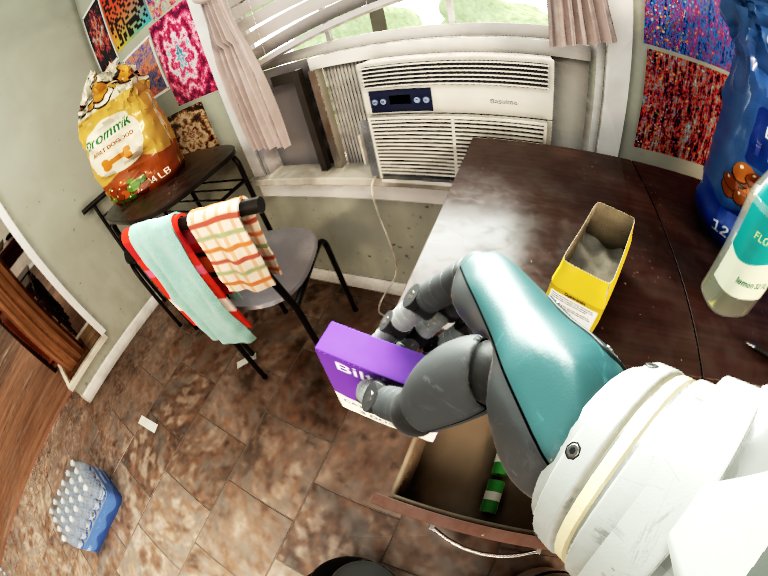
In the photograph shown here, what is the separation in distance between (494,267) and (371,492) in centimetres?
95.8

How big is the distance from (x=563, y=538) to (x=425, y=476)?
550 millimetres

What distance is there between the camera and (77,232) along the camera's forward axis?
108.6 cm

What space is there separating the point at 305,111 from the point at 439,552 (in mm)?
1366

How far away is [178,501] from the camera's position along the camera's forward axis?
0.840 metres

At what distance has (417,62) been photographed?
1.952 ft

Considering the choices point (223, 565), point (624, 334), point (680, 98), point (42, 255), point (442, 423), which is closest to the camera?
point (442, 423)

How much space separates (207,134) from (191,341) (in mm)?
992

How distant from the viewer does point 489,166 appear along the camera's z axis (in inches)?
21.63

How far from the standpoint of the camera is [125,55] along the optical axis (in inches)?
31.78

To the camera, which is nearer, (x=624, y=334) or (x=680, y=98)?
(x=624, y=334)

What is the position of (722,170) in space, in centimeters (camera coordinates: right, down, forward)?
(52.7, -18.3, 26.3)

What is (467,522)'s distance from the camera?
0.332 m

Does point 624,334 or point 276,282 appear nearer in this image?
point 624,334

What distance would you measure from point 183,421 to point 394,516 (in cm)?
94.8

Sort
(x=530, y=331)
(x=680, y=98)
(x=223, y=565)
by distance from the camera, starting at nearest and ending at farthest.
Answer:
(x=530, y=331), (x=680, y=98), (x=223, y=565)

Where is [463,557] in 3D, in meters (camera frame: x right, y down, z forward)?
(0.224, 0.759, 0.646)

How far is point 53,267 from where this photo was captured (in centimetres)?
97.9

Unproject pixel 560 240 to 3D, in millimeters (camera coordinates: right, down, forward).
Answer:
(243, -65, 387)

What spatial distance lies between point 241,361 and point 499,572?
1244 mm

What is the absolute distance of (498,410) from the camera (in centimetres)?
7.8

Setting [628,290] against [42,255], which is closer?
[628,290]

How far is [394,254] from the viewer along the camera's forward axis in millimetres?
1109
